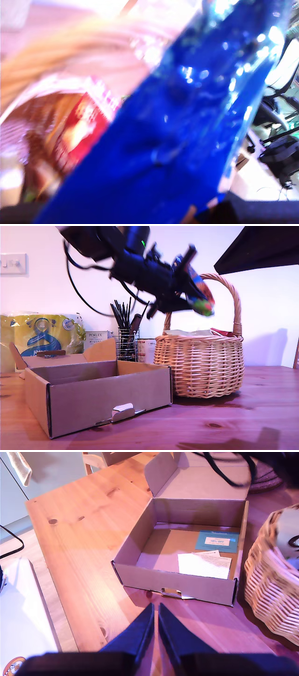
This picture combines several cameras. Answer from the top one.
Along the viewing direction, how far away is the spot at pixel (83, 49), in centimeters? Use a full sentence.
The spot at pixel (83, 49) appears at a camera distance of 48.1 cm.
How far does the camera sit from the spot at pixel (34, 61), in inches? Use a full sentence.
The distance between the lens and the spot at pixel (34, 61) is 14.8 in.
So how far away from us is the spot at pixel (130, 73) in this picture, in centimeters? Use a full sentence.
In camera coordinates, the spot at pixel (130, 73) has a depth of 54.2 cm.
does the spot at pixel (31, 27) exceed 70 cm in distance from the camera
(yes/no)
no
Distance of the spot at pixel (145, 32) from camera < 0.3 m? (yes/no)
no
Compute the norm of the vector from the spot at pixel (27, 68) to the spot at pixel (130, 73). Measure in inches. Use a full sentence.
A string stretched from the spot at pixel (27, 68) to the spot at pixel (130, 73) would measure 9.5 in.
